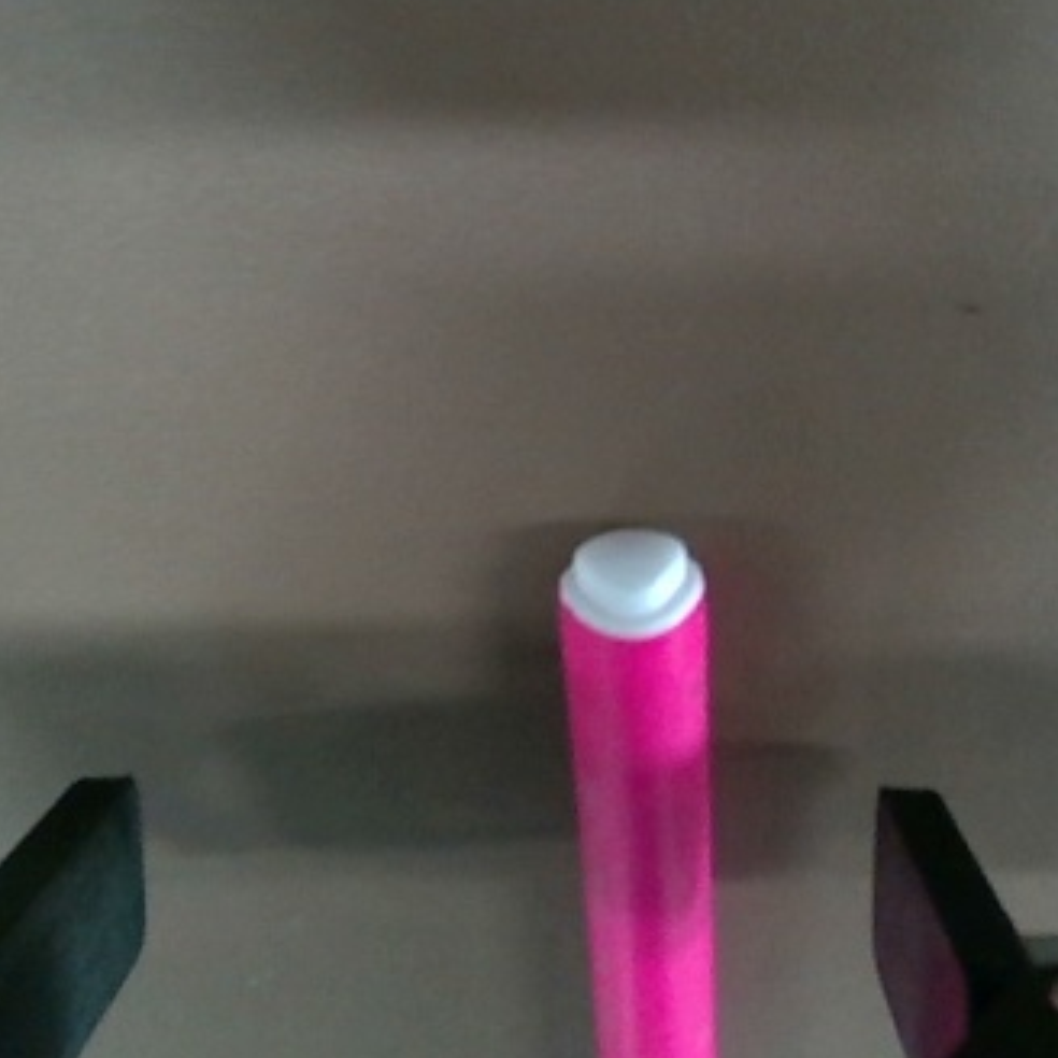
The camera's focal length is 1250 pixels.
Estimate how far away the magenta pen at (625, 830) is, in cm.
14.7
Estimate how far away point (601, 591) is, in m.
0.132
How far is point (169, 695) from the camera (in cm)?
14.9
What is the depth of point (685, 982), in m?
0.154
